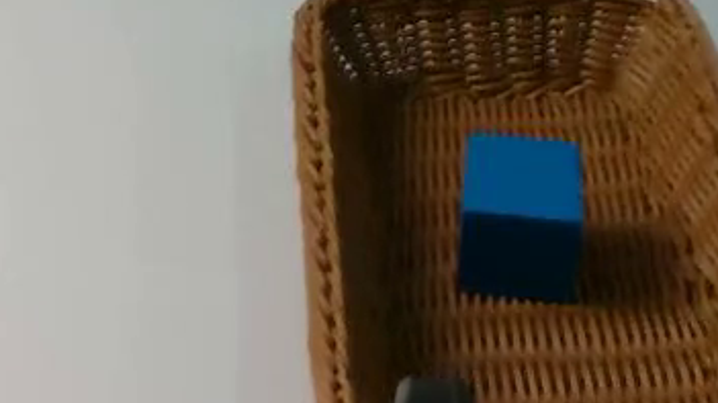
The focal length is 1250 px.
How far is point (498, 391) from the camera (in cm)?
51.1
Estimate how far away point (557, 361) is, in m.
0.521
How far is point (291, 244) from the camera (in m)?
0.581
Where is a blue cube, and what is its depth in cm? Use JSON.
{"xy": [522, 213], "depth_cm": 50.9}
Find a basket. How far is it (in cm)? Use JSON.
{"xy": [340, 260], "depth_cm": 48.9}
